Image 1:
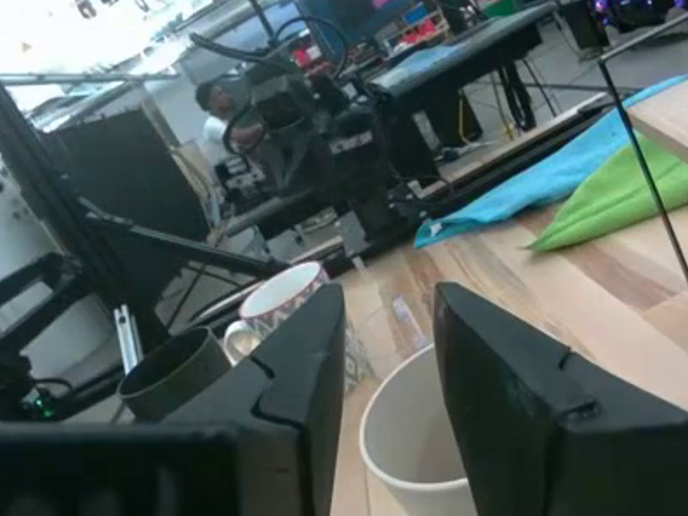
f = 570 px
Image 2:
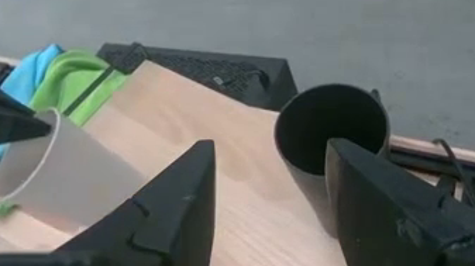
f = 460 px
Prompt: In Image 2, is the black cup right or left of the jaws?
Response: right

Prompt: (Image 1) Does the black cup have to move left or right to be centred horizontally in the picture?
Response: right

